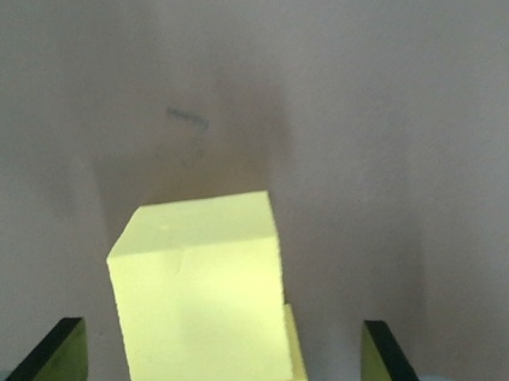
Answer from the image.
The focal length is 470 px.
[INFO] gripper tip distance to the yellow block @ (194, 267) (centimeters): 3
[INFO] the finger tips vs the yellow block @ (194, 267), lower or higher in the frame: lower
